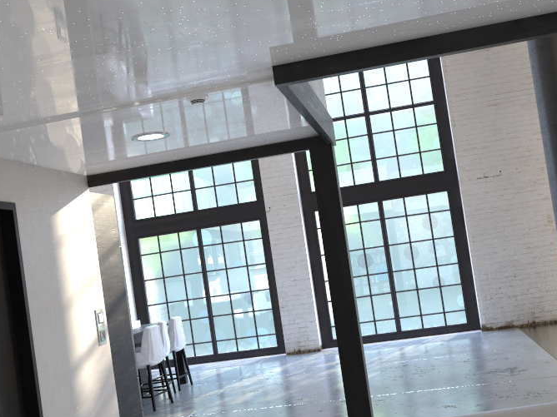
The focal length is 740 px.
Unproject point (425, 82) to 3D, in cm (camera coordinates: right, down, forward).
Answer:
(231, -197, 1168)

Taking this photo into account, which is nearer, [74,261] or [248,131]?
[248,131]

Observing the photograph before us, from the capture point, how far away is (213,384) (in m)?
9.60

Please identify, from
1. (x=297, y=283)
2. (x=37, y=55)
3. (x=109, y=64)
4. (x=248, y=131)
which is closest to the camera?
(x=37, y=55)

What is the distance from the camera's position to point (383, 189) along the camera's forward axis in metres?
11.7

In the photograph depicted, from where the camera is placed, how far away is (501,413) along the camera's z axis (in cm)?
266

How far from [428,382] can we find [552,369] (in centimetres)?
123

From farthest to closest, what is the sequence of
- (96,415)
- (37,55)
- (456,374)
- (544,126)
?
(544,126)
(456,374)
(96,415)
(37,55)

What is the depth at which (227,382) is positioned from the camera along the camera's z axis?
957cm

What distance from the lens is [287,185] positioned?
11681mm

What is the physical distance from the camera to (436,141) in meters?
11.6

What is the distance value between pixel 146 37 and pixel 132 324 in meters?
7.38

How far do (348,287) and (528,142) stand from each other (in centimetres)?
704

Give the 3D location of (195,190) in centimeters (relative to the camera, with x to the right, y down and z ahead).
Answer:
(-138, -30, 1229)

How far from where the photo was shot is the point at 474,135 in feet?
36.7

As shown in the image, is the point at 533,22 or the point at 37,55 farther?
the point at 533,22

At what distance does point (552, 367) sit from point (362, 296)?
4.50 m

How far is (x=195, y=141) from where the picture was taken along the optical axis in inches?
186

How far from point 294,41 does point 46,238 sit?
2.55 metres

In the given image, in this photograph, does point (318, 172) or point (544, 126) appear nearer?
point (318, 172)

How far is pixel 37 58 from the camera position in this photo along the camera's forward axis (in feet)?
8.80

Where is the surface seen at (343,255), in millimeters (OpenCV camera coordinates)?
(444, 317, 4997)

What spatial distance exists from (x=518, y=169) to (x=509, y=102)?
1.01 meters
